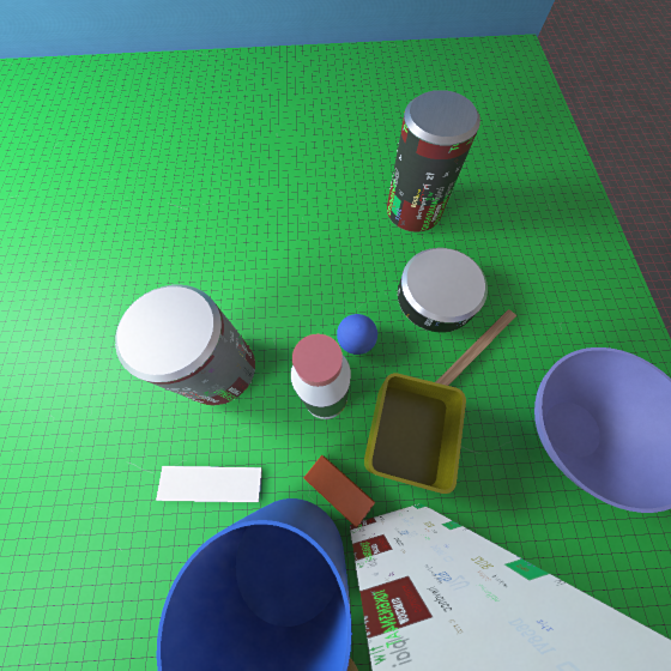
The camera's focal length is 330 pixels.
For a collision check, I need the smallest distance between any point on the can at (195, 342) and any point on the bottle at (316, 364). around 53 mm
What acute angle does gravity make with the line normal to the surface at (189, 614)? around 89 degrees
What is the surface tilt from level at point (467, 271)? around 0 degrees
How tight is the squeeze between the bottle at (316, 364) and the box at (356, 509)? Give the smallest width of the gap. around 32 mm
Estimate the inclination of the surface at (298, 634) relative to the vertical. around 1 degree
